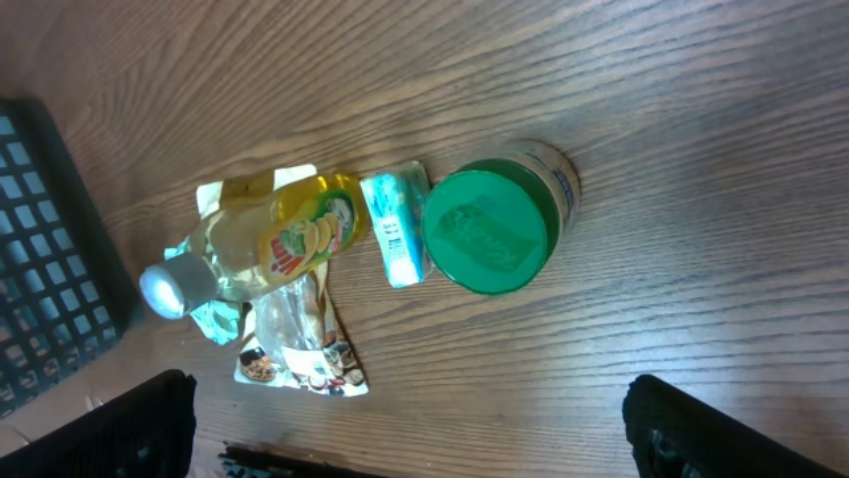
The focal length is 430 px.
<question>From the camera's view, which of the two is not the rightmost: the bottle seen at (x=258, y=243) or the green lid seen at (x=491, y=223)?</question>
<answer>The bottle.</answer>
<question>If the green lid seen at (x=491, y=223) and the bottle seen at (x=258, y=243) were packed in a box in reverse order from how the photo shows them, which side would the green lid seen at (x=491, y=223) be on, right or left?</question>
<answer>Left.</answer>
